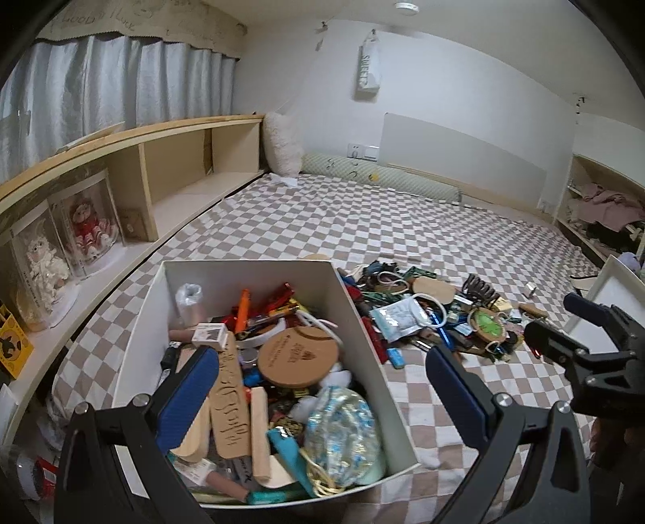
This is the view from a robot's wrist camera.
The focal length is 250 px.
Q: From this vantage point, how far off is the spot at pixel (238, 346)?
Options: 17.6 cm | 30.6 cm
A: 30.6 cm
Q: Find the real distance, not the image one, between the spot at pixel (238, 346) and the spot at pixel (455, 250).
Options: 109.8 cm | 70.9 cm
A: 70.9 cm
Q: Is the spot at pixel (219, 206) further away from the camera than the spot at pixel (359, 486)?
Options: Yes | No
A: Yes
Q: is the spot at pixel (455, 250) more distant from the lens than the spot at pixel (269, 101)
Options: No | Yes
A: No
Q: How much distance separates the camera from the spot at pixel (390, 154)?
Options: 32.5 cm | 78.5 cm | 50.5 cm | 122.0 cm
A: 122.0 cm
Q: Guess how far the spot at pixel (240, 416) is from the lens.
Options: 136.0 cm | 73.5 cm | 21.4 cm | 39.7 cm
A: 21.4 cm
